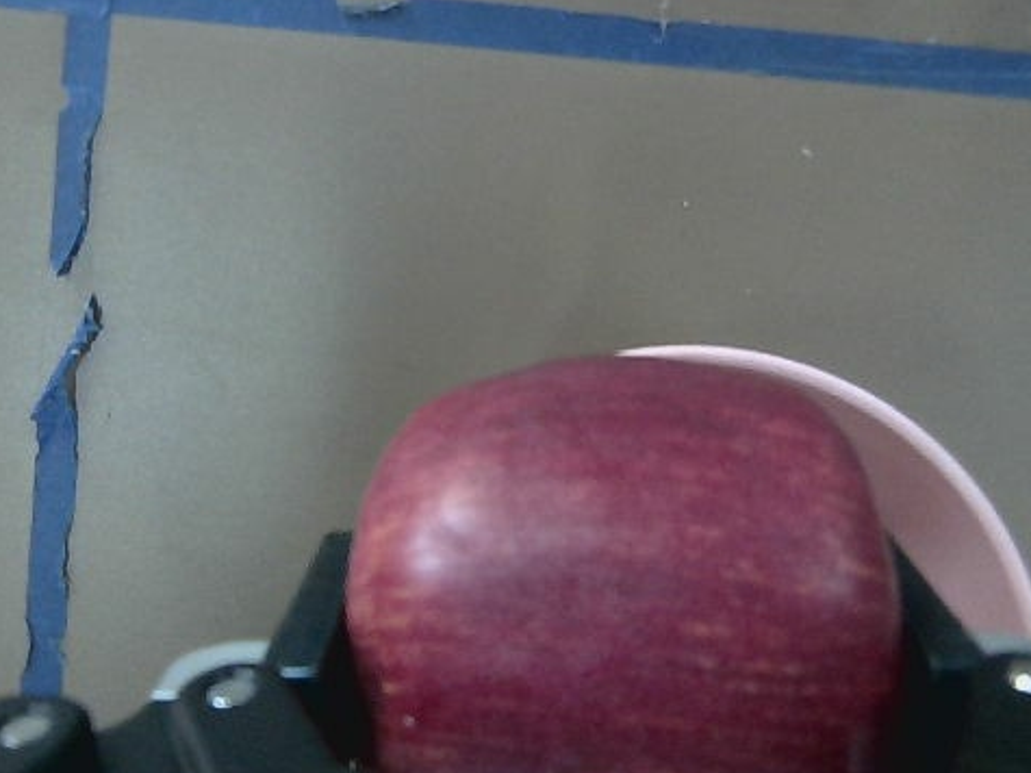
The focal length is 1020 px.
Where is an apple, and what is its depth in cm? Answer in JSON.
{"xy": [624, 611], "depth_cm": 11.4}
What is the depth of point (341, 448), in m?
0.23
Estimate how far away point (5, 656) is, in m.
0.24
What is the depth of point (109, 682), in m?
0.24
